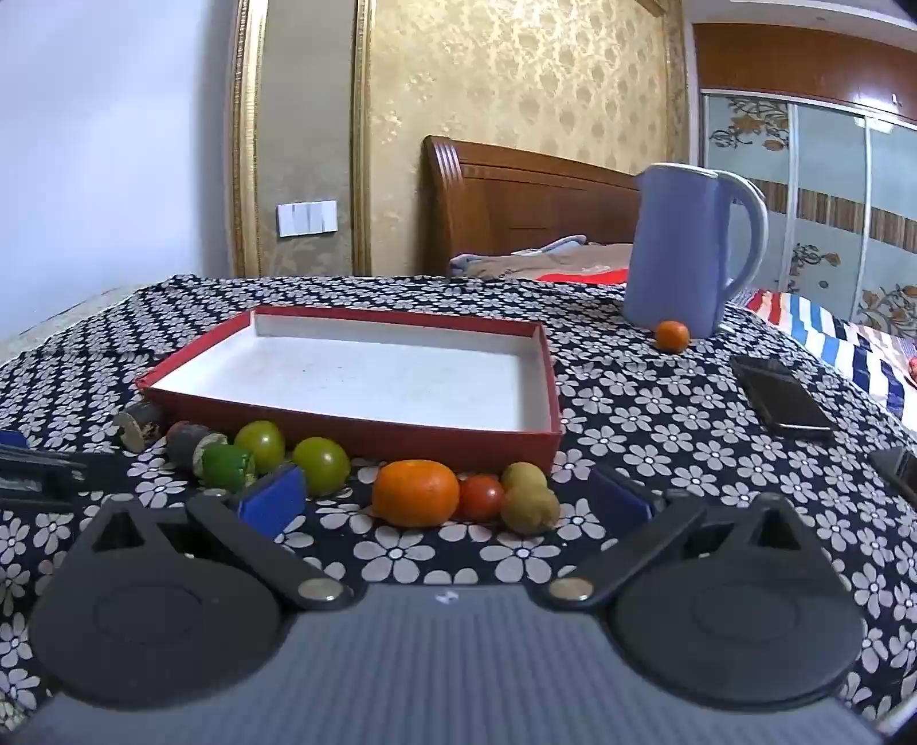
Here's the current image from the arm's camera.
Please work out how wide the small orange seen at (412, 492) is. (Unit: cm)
4.5 centimetres.
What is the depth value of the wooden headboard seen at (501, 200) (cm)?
146.4 centimetres.
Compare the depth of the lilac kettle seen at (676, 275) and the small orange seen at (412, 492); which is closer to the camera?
The small orange.
